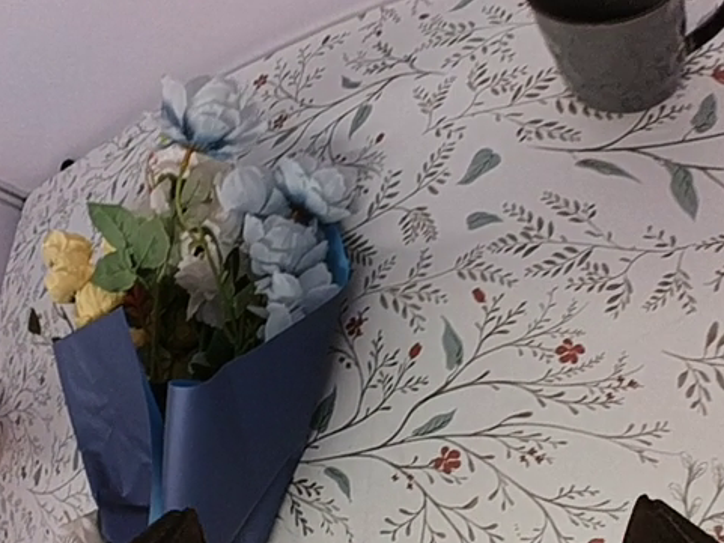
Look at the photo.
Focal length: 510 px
How far does the camera sit from the point at (720, 251) (mm)? Number only.
224
Can you tell how far the point at (196, 134) is from the camera (mm)? Number only.
251
Next, the distance between the point at (393, 155) and the point at (190, 145). (in mm) Number only.
154
what is distance between the point at (556, 465) and the point at (720, 251)
(in mm) Number only.
143
Compare the depth of the point at (249, 381) and the point at (393, 155). Which is farther?
point at (393, 155)
Measure how far the point at (670, 221) and the point at (249, 381) are from each other. (in mm) Number only.
238
